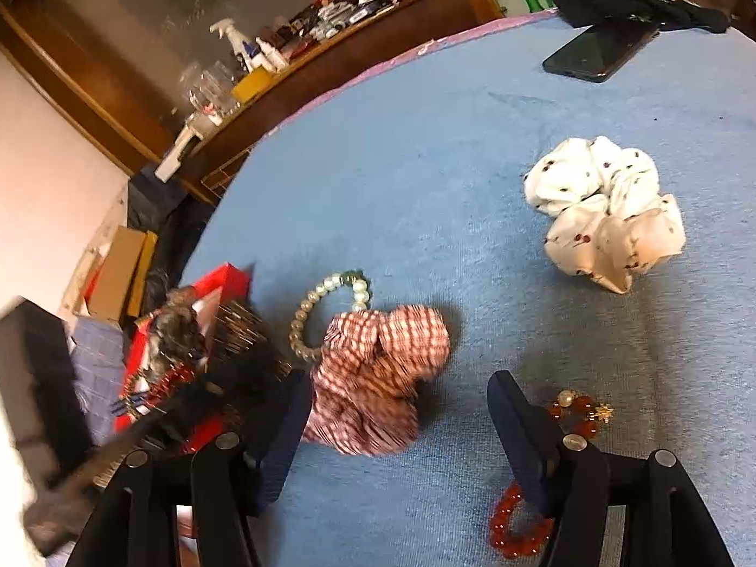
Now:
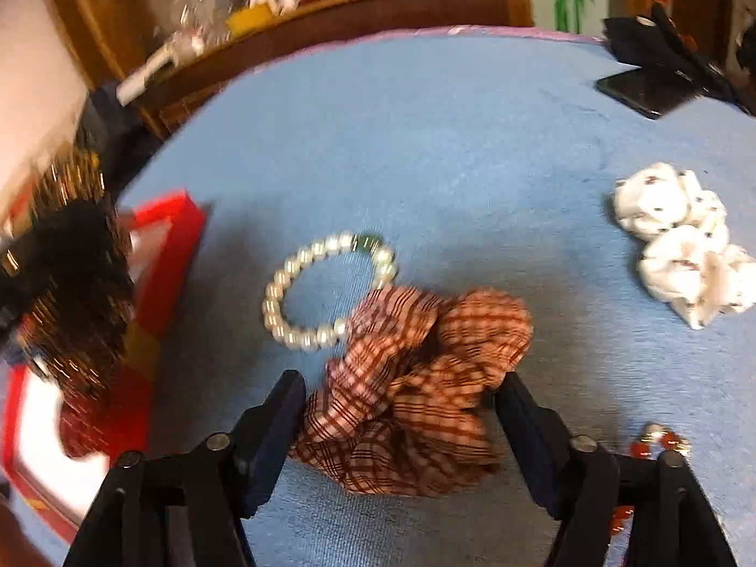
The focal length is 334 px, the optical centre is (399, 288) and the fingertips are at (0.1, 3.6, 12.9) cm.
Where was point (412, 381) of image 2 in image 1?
[361, 381]
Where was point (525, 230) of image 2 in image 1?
[466, 237]
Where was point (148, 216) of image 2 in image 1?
[204, 286]
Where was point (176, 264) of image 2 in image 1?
[231, 320]
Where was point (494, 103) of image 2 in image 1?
[450, 120]
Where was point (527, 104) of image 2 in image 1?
[479, 111]
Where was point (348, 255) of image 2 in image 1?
[339, 289]
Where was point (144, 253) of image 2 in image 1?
[206, 317]
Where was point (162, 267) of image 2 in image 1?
[220, 325]
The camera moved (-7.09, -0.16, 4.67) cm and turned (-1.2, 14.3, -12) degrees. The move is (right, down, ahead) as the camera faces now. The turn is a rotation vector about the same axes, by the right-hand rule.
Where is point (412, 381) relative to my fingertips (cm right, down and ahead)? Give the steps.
Match in image 1: (361, 381)
Lens distortion: small
Corrected for the turn = (361, 381) rotated by (1.2, -14.3, 12) degrees = (254, 360)
Parallax in x = 254 - 412 = -158 px
Pixels from centre = 254 - 399 = -145 px
Depth = (focal length * move right - pixels from centre * move ahead) / parallax = (334 * (-7.09) - (-145) * 4.67) / (-158) = (-2368.06 - (-677.15)) / (-158) = -1690.91 / (-158) = 10.7 cm
Right of the camera = (x - centre x) * depth / focal length = (412 - 399) * 10.7 / 334 = 0.4 cm
Down from the camera = (y - centre y) * depth / focal length = (381 - 288) * 10.7 / 334 = 3.0 cm
Offset = (right, down, depth) - fingertips = (0.4, 3.0, 10.7) - (0.1, 3.6, 12.9) = (0.3, -0.6, -2.2) cm
Would the fingertips close on that exact spot? maybe
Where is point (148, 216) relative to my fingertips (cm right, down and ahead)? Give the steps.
Match in image 1: (204, 286)
Lens distortion: too large to triangulate
Depth by eye ≈ 21.9 cm
Right of the camera ≈ -21.2 cm
Down from the camera ≈ -6.1 cm
Offset = (right, down, depth) - fingertips = (-21.2, -6.1, 21.9) - (0.1, 3.6, 12.9) = (-21.3, -9.7, 9.0) cm
Would the fingertips close on that exact spot? no
